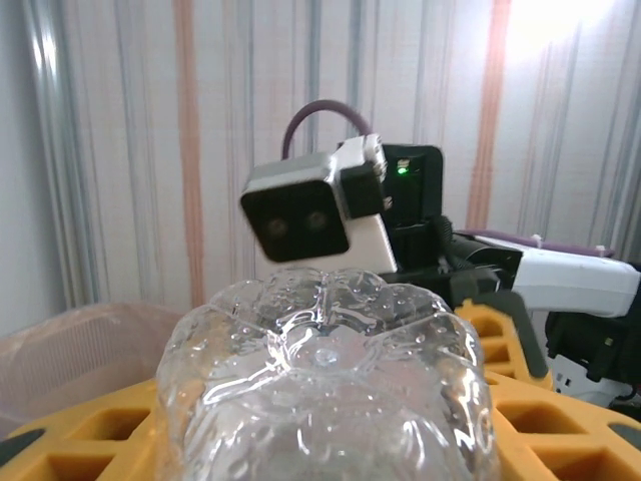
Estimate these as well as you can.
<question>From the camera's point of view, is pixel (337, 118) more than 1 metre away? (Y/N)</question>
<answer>N</answer>
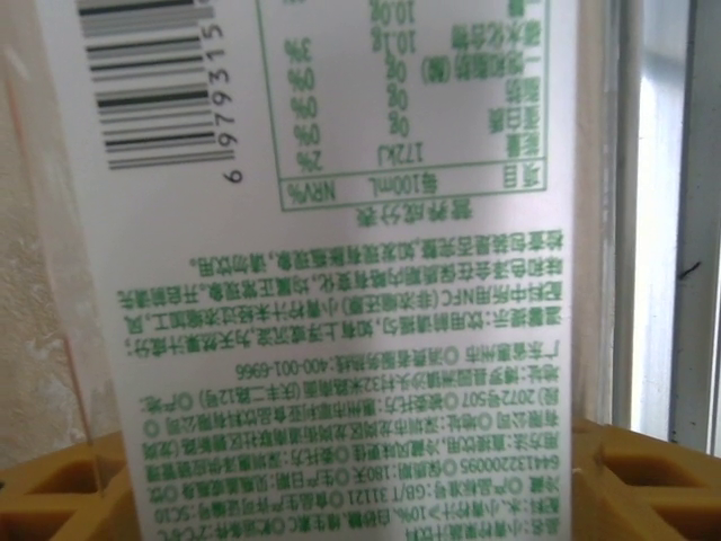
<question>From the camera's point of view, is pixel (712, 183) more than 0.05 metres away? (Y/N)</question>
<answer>Y</answer>
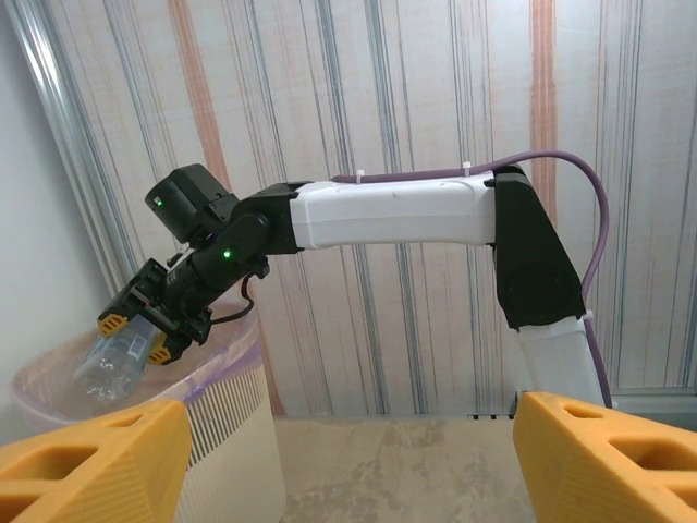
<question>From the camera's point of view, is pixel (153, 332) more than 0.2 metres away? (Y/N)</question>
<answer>Y</answer>
